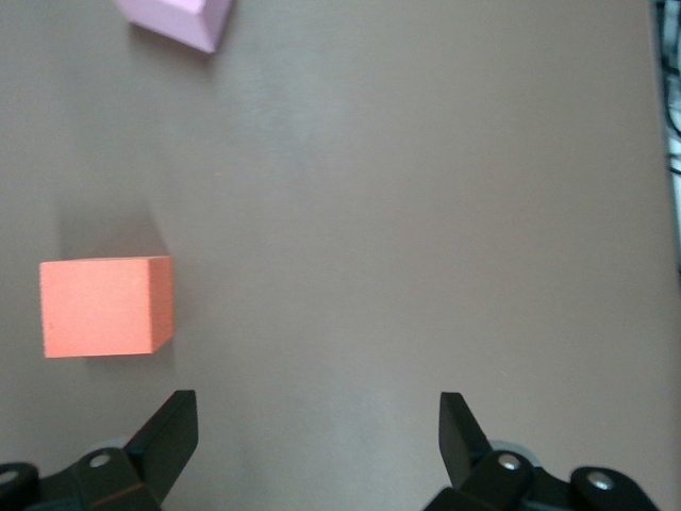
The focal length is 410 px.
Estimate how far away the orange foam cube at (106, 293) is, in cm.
25.2
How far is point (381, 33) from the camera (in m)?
0.325
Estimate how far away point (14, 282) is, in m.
0.296
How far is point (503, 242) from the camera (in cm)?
35.5
